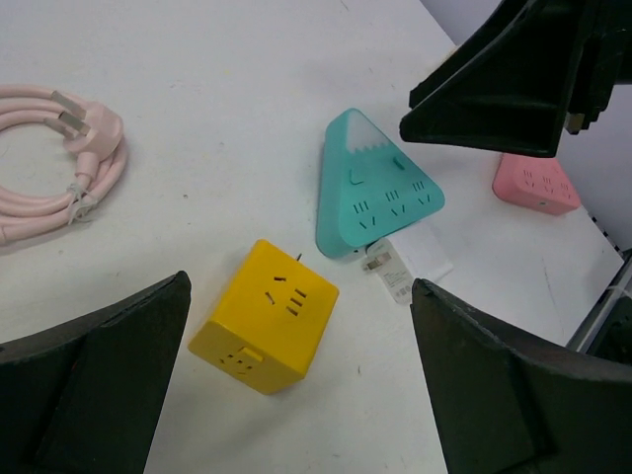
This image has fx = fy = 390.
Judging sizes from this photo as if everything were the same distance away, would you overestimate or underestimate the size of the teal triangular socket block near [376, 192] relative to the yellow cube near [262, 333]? Underestimate
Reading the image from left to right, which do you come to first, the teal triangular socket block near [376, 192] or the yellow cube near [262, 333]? The yellow cube
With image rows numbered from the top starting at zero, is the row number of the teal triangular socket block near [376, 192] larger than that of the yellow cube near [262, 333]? No
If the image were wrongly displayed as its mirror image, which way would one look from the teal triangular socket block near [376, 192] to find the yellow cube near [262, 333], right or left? Right
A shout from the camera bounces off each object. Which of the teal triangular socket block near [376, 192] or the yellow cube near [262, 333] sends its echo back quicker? The yellow cube
